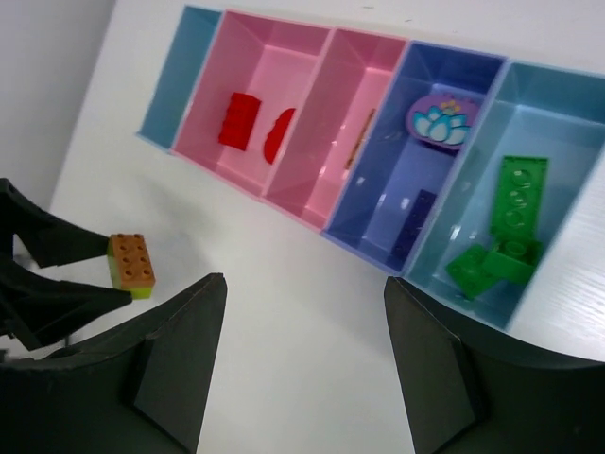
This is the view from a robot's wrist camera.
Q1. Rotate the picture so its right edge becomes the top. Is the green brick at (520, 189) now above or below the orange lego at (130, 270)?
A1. above

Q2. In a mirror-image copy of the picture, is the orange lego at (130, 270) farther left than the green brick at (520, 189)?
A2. no

